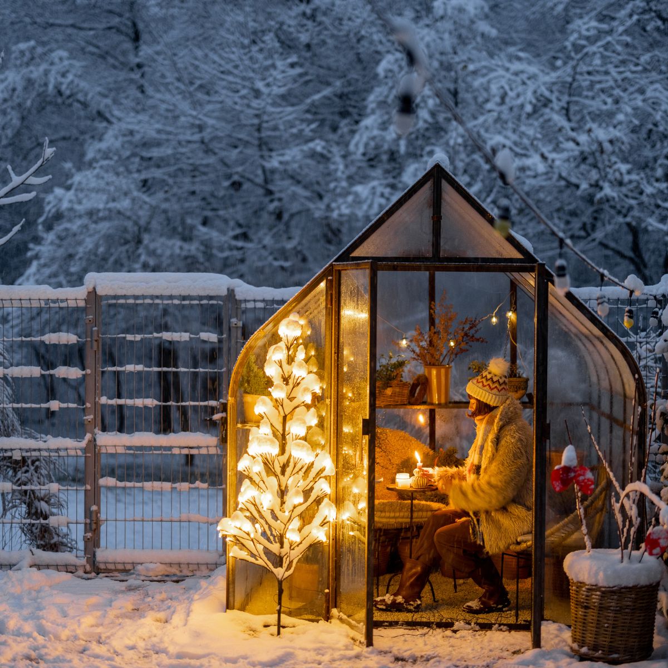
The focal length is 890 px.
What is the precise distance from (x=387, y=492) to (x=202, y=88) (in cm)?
829

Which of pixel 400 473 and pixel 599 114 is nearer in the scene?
pixel 400 473

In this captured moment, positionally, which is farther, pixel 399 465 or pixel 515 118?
pixel 515 118

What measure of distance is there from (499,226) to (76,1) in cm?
1163

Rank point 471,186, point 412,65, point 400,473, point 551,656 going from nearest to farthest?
1. point 412,65
2. point 551,656
3. point 400,473
4. point 471,186

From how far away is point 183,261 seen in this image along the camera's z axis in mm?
12641

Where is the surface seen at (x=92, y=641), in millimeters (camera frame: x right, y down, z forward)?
(-1435, 1825, 5309)

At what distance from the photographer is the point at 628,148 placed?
39.7ft

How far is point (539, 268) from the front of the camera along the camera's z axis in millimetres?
5016

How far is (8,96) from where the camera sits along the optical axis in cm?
1280

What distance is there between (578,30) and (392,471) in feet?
27.5

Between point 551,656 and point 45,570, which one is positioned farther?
point 45,570

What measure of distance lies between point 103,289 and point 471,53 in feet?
25.4

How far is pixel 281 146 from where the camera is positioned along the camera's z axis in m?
12.7

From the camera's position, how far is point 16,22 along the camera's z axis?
43.0 ft

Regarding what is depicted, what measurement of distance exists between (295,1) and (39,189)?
4.66m

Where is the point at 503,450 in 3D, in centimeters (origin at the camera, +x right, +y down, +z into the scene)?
(102, 70, 536)

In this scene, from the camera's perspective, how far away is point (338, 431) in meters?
5.45

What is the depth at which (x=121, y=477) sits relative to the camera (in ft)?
41.2

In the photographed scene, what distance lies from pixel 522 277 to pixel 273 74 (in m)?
7.93

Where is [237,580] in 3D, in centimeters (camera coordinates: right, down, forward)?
(-60, 155, 563)

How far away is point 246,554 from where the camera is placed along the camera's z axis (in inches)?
216

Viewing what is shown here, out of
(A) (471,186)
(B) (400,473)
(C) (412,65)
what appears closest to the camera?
(C) (412,65)
